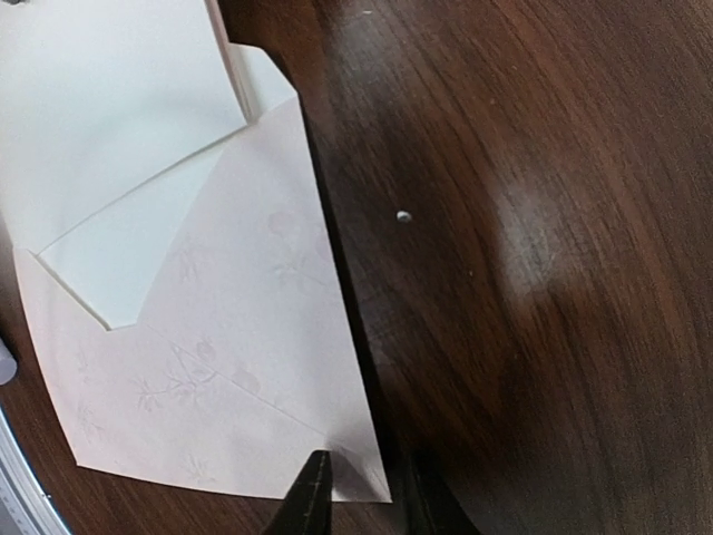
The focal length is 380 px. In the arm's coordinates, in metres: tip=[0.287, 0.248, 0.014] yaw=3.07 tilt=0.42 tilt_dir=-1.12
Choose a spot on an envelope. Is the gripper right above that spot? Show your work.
Envelope: pixel (186, 317)
Where the gripper would land: (371, 459)
Offset right in the image ≈ -0.057 m
Offset up in the image ≈ 0.039 m
Image right, in the arm's axes = (cos(yaw), sin(yaw)) = (cos(3.07), sin(3.07)) = (-0.997, 0.072)
Image up, in the arm's axes = (-sin(yaw), cos(yaw)) = (-0.072, -0.997)
Move = offset right × image right + offset up × image up = -0.057 × (-0.997, 0.072) + 0.039 × (-0.072, -0.997) = (0.054, -0.043) m
Goal = tip + move = (0.287, 0.248) + (0.054, -0.043) = (0.341, 0.205) m
Length of the move = √(0.054² + (-0.043)²) = 0.069 m
Lined up (within 0.02 m)? 0.069 ≥ 0.02, so no
